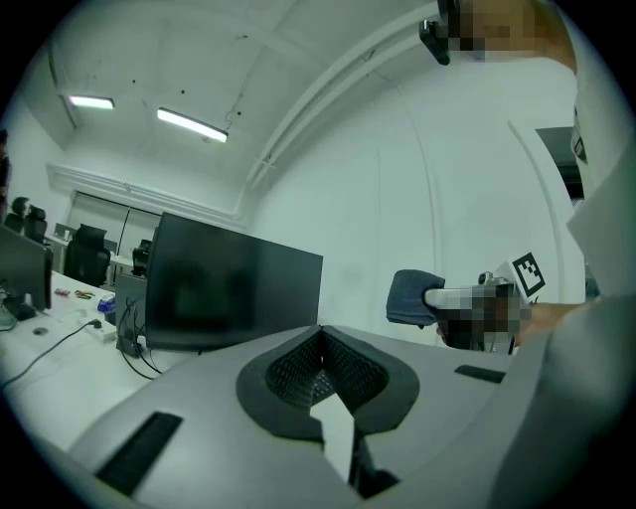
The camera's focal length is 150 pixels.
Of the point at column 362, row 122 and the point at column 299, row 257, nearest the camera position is the point at column 299, row 257.
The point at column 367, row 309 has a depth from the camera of 716 mm.
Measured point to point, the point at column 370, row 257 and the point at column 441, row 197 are 458 mm apart.
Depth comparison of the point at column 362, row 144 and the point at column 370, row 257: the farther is the point at column 362, row 144.
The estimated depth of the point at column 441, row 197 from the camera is 535 mm.
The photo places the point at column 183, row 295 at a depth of 310 mm.
